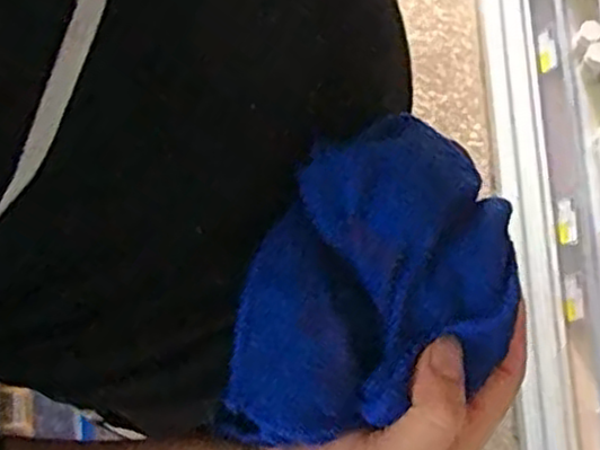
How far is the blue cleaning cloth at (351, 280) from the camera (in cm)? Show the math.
Endpoints: (385, 118), (385, 429)
Real span ≈ 12.2 cm
Span in the image = 429 - 118 = 311 px
Focal length ≈ 790 px
Distance from the camera = focal length * real span / span in the image = 790 * 12.2 / 311 = 31.0 cm
